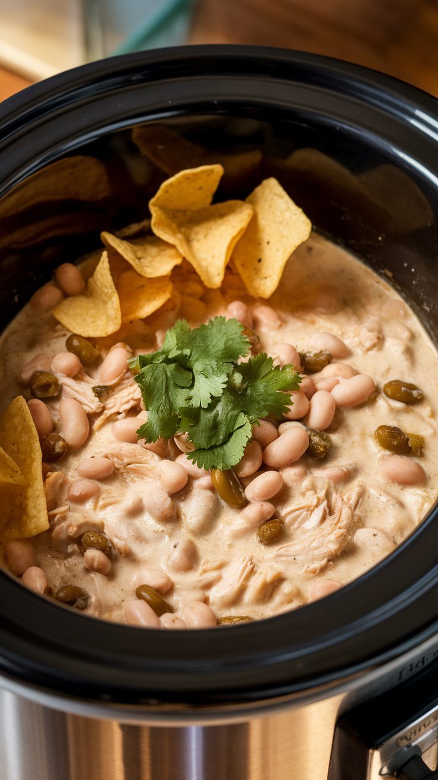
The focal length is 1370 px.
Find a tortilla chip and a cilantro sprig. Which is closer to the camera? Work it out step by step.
Tortilla chip: at (269, 238), depth ~ 64.5 cm
Cilantro sprig: at (210, 390), depth ~ 57.6 cm
Comparison: 57.6 < 64.5
Answer: cilantro sprig
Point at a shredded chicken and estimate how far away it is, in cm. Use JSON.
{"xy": [322, 531], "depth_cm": 56.1}
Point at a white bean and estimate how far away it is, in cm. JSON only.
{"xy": [73, 422], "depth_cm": 59.0}
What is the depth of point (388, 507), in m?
0.572
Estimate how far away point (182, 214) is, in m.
0.651
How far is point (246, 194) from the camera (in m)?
0.669
